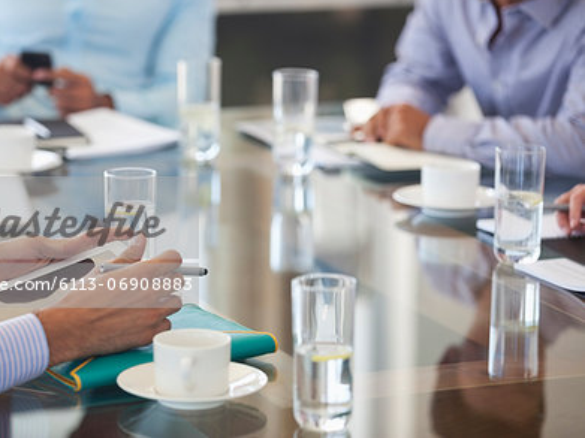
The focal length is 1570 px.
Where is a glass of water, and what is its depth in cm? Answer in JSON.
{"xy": [323, 350], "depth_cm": 143.6}
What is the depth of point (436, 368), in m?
1.593
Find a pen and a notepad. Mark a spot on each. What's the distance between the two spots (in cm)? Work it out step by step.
Pen: at (180, 269), depth ≈ 165.5 cm
Notepad: at (138, 356), depth ≈ 156.4 cm
Gap across the image ≈ 9.1 cm
Depth gap = 165.5 − 156.4 = 9.1 cm
Total distance = √(gap across the image² + depth gap²) = √(9.1² + 9.1²) = 12.9 cm
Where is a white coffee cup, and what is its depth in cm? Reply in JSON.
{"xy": [192, 362], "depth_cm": 145.4}
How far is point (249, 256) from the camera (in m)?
1.992
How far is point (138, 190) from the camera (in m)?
1.814
